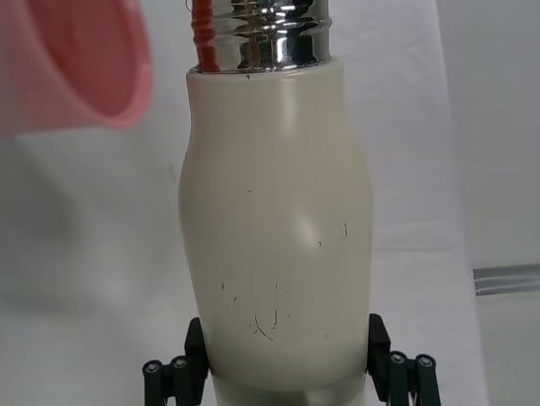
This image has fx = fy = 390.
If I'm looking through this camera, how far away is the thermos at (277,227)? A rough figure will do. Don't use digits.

Twelve centimetres

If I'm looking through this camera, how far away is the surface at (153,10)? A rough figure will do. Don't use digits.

Thirty-six centimetres

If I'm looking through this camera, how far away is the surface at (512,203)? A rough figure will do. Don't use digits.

Sixty-eight centimetres

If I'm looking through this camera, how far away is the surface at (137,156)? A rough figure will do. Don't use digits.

Thirty centimetres

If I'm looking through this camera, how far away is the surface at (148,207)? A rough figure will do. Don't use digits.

Thirty-one centimetres

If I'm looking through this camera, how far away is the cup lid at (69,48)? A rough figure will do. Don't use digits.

Fifteen centimetres

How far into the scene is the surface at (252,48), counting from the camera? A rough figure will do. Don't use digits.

Eleven centimetres

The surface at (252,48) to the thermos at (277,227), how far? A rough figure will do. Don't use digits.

Five centimetres

